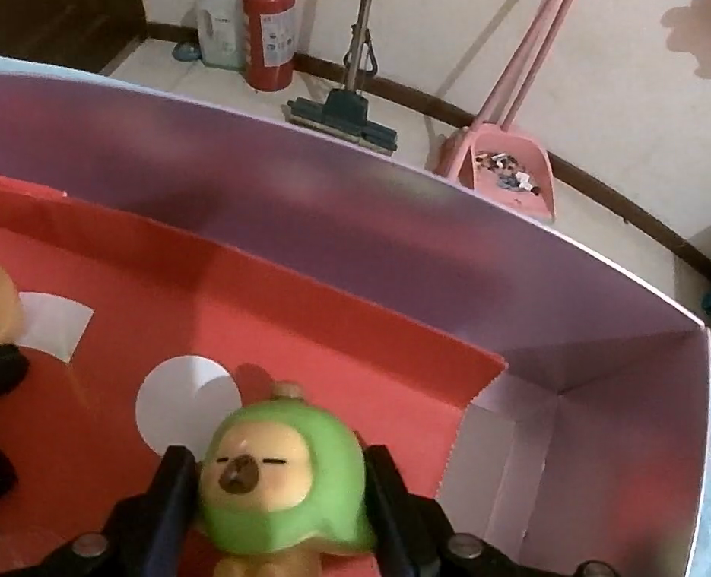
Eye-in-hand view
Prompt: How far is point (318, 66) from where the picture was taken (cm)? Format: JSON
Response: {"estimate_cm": 116.2}

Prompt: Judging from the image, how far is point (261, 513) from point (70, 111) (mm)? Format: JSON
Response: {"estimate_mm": 106}

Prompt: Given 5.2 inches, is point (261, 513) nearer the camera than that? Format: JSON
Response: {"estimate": true}

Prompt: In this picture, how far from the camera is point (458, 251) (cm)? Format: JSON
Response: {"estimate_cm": 10.2}

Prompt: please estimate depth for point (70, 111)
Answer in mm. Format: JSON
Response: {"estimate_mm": 95}

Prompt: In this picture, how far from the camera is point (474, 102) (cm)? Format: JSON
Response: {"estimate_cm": 111.5}

